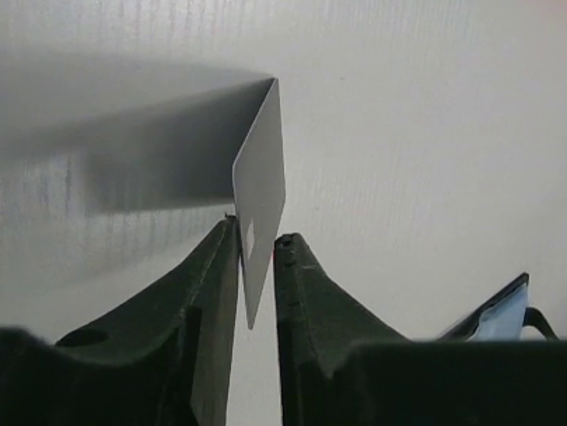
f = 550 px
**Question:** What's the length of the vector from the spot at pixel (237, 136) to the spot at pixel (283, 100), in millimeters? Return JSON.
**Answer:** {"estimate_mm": 25}

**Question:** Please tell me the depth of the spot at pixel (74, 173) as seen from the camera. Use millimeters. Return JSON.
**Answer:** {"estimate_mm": 168}

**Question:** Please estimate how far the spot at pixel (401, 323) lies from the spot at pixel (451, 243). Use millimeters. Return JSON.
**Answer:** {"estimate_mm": 61}

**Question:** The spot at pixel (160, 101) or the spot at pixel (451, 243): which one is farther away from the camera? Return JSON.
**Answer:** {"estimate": "spot at pixel (451, 243)"}

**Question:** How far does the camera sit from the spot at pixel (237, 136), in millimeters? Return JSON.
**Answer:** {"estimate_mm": 206}

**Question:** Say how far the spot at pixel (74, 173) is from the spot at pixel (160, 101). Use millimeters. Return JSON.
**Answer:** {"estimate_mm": 36}

